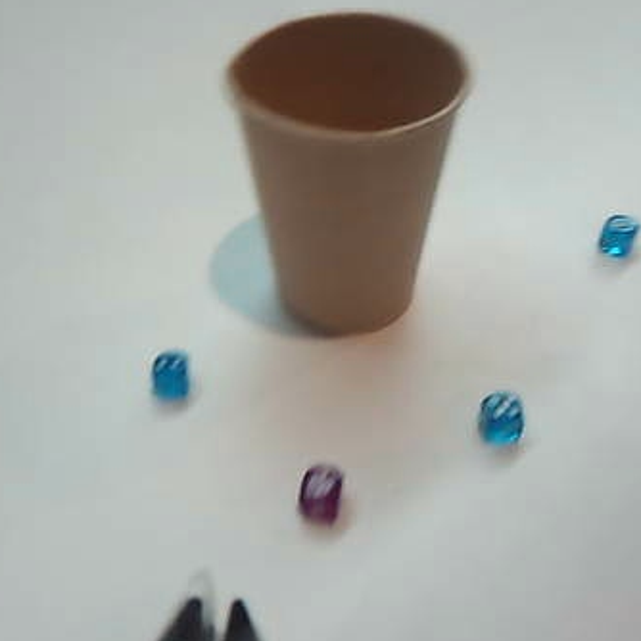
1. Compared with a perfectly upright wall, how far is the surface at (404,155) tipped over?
9°
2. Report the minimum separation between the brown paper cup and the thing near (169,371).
4 centimetres
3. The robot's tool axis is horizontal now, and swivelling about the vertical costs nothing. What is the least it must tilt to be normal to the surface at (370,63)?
15°
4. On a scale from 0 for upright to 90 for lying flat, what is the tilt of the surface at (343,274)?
5°
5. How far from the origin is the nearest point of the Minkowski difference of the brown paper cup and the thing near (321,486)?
6 centimetres
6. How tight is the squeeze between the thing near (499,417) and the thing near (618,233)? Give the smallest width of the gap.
9 centimetres
